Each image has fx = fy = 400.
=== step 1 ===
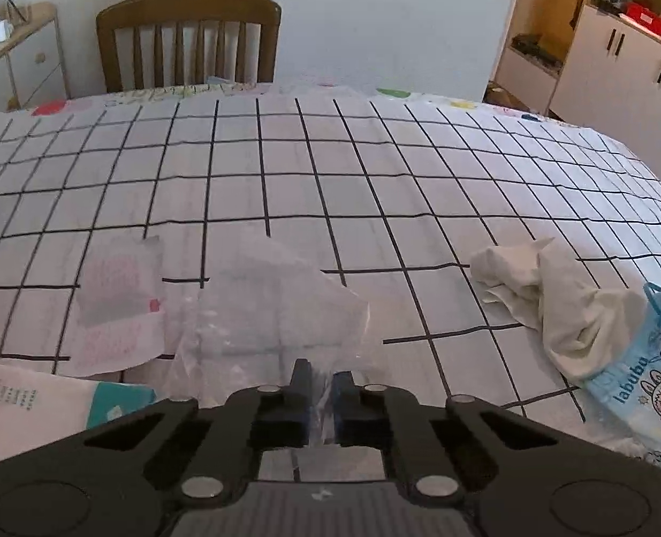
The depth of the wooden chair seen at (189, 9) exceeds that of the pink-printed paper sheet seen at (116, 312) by fifty-five centimetres.
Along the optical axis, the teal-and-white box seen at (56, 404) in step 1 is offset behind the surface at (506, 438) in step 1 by five centimetres.
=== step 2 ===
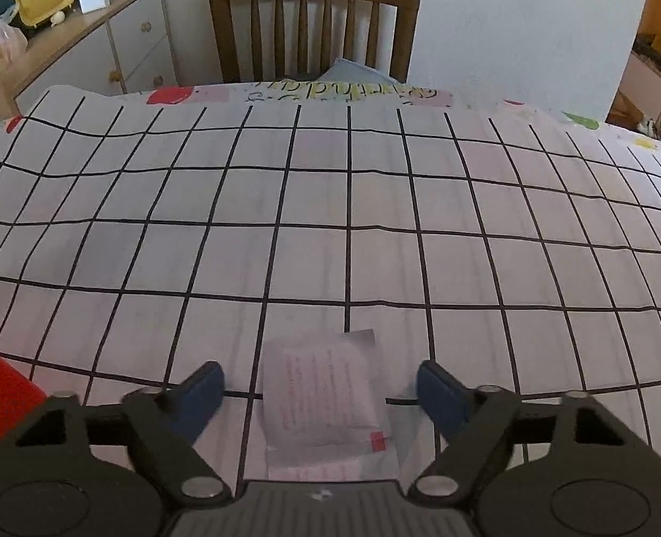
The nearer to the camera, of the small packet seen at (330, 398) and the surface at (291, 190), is the small packet seen at (330, 398).
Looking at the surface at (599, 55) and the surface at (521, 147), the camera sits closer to the surface at (521, 147).
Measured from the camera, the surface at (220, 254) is twenty centimetres away.
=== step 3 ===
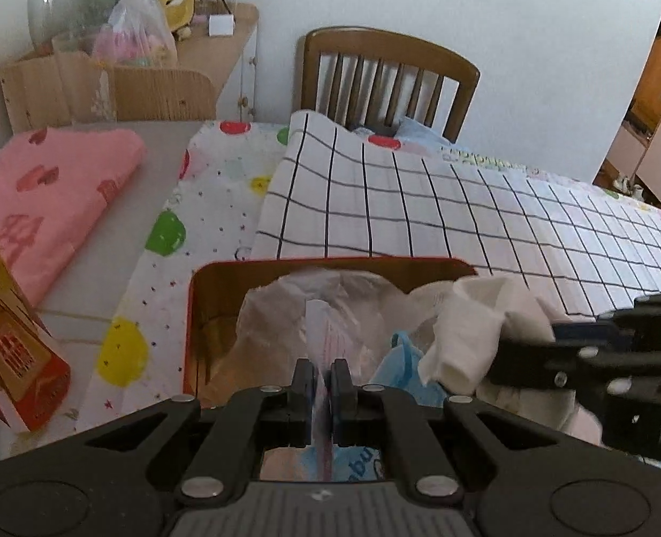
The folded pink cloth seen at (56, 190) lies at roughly thirty-two centimetres from the camera.
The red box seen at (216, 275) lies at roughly twenty-three centimetres from the camera.
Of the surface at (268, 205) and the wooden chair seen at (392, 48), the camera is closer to the surface at (268, 205).
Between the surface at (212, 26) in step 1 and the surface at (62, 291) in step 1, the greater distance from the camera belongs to the surface at (212, 26) in step 1.
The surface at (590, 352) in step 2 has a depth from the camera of seventeen centimetres.
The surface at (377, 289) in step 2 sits nineteen centimetres from the camera.
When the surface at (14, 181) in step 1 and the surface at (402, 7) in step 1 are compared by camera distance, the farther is the surface at (402, 7) in step 1.
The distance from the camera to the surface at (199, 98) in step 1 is thirty-six centimetres.
